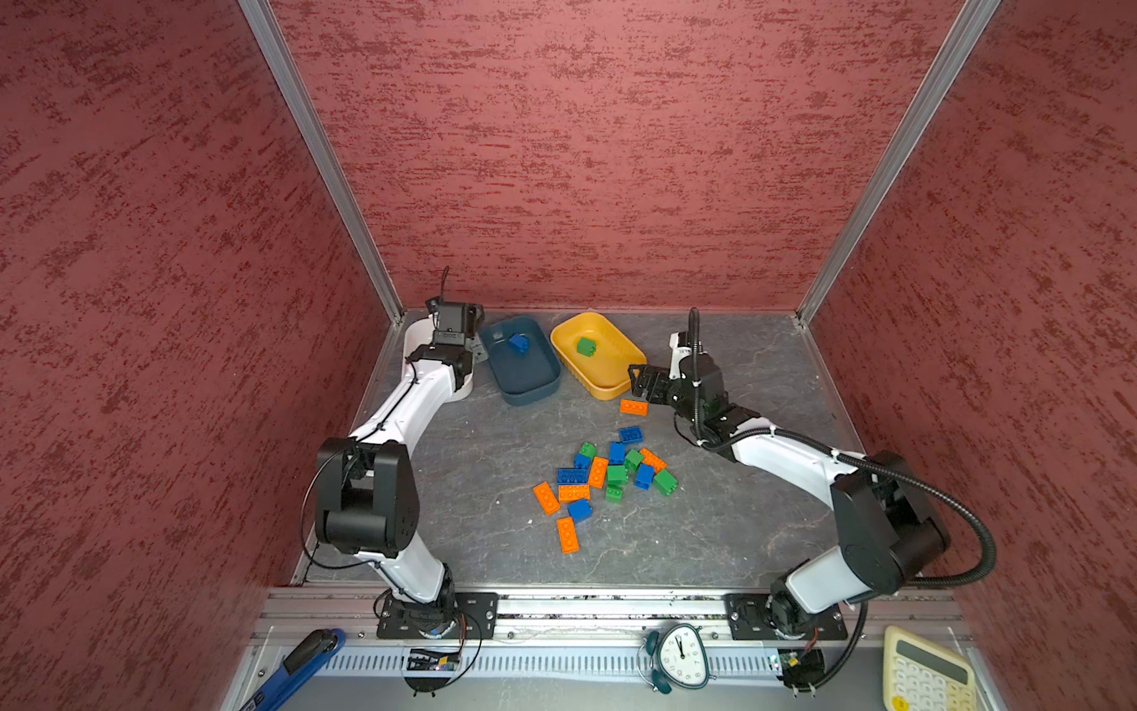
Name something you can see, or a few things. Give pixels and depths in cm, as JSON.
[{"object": "blue lego", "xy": [628, 435], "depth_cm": 97.5}, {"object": "blue lego brick in teal bin", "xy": [519, 343], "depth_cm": 114.5}, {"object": "green lego", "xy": [664, 480], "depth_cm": 89.9}, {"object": "orange lego middle flat", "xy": [567, 493], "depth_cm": 88.7}, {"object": "orange lego", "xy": [659, 465], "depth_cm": 93.4}, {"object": "dark teal plastic bin", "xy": [545, 369], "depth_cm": 110.0}]
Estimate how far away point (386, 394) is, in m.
1.071
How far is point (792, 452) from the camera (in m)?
0.554
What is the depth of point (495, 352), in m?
1.133
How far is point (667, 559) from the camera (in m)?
0.824
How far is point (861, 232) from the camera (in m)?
1.030
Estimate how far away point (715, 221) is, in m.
1.032
